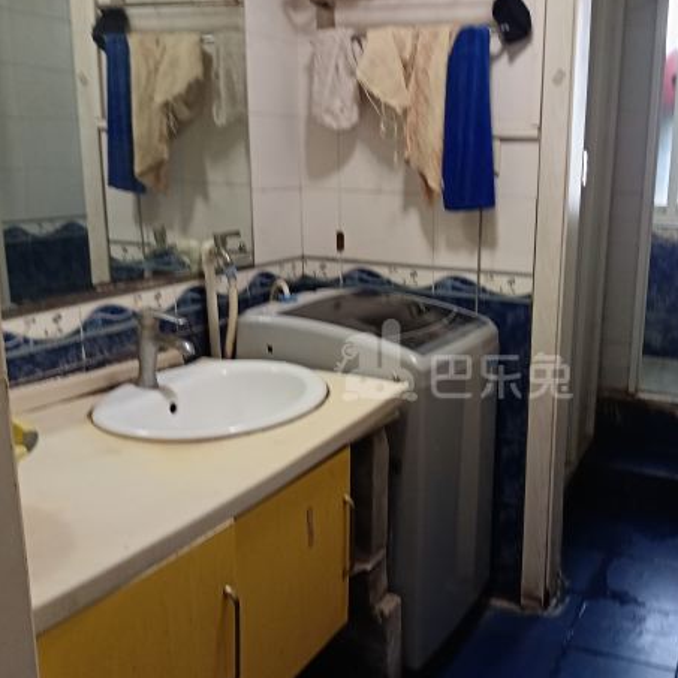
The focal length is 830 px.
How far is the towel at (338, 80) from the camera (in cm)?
226.7
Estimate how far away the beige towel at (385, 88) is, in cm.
222.2
